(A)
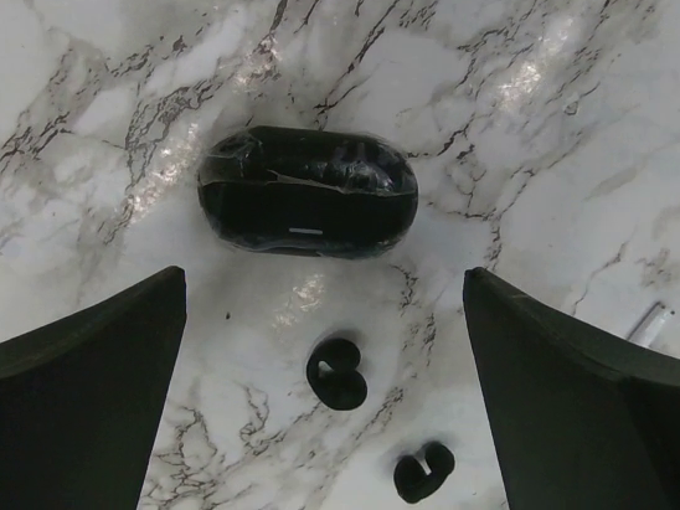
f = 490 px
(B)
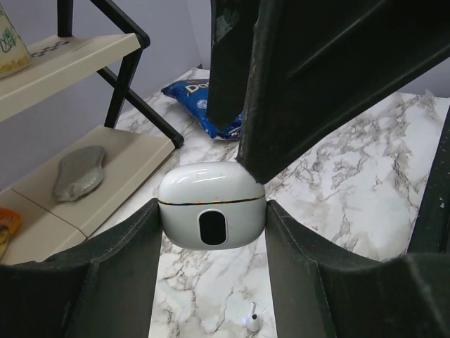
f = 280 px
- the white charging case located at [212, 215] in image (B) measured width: 51 millimetres.
